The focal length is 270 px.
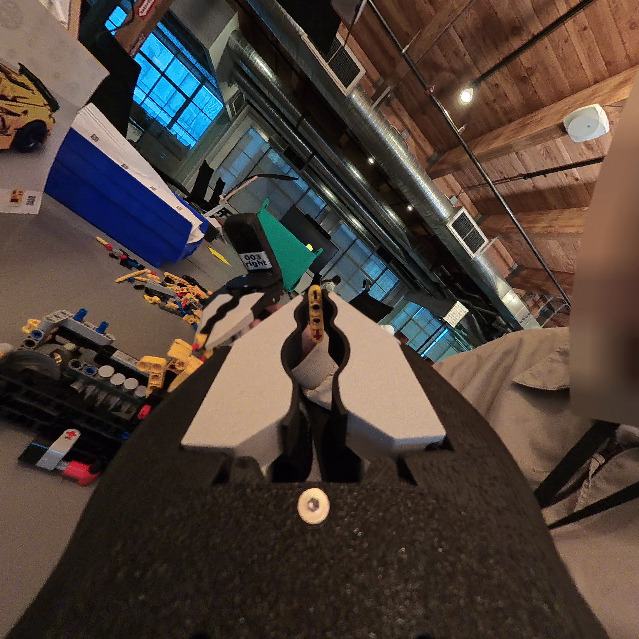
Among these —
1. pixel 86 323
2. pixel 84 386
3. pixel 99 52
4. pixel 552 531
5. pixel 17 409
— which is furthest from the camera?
pixel 99 52

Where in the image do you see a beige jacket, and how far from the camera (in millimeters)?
(501, 397), 383 millimeters

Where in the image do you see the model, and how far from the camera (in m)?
(69, 373), 0.170 m

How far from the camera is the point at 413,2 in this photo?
2495 millimetres

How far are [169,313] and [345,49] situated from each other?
12.450 ft

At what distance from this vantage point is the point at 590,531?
243 mm

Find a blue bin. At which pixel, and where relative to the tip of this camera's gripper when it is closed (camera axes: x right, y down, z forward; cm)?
(114,193), offset (-31.3, -17.7, 25.7)

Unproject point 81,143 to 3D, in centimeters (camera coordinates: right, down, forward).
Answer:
(-33.4, -24.8, 37.7)

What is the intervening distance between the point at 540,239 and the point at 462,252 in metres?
0.969

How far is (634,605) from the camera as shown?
196 mm

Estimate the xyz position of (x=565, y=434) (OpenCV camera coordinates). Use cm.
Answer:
(28.3, 13.3, 30.9)

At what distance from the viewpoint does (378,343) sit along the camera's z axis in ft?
0.316

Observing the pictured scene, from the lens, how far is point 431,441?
0.065m

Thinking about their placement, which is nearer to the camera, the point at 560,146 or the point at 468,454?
the point at 468,454

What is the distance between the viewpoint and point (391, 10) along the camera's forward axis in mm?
2694

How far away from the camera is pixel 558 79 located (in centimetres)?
226.9

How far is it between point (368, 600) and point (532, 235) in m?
4.456

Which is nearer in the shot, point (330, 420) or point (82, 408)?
point (82, 408)

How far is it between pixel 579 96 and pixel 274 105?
451.6cm

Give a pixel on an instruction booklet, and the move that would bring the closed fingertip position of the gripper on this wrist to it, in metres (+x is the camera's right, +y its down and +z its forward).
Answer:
(27, 104), offset (-0.275, -0.189, 0.100)

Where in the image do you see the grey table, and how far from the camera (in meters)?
(86, 276), 0.304 meters

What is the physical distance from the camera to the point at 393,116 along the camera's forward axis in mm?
3698
